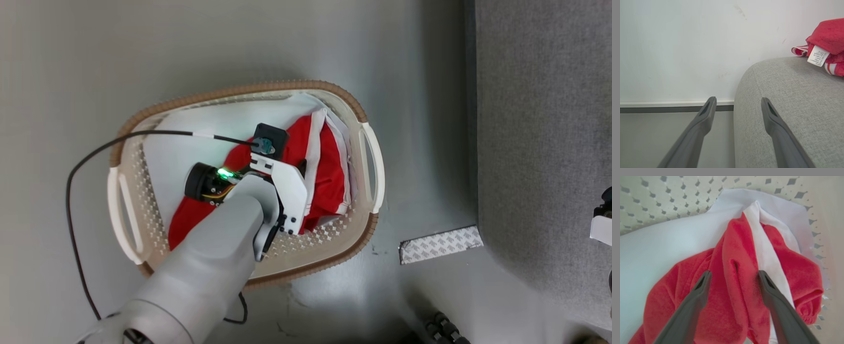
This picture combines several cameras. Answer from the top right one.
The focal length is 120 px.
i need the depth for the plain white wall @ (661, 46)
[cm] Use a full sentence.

In camera coordinates, the plain white wall @ (661, 46) has a depth of 41.1 cm.

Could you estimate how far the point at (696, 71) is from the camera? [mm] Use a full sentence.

Seen from the camera, the point at (696, 71) lies at a depth of 468 mm.

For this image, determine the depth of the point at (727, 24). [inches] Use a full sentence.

Seen from the camera, the point at (727, 24) lies at a depth of 14.9 in.

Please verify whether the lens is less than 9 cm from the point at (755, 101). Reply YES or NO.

NO

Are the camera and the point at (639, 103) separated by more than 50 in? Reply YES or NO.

NO

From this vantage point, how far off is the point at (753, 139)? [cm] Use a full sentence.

The range from the camera to the point at (753, 139) is 15.2 cm.

